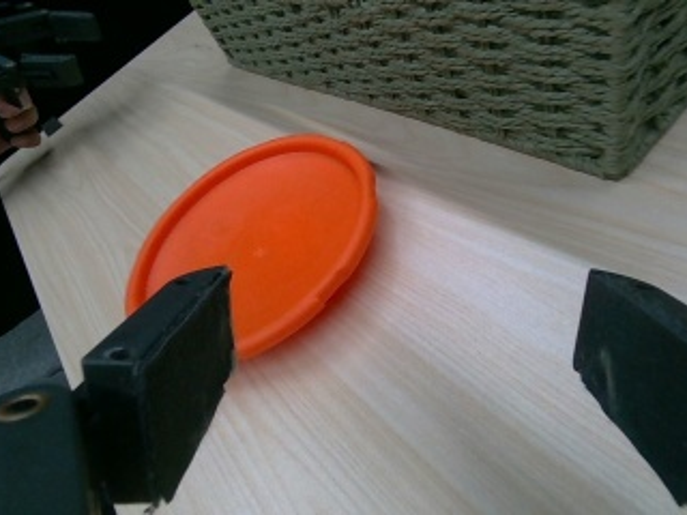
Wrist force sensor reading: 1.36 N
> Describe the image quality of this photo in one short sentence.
The photo is slightly soft and grainy, but the main objects are easy to make out.
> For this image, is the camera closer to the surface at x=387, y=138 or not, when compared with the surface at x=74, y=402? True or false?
false
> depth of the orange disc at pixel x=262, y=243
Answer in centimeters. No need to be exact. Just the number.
26
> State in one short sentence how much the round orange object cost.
I can't tell its price from the photo.
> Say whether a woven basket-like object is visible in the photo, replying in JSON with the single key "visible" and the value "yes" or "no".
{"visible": "yes"}
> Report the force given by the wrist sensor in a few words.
1.36 N
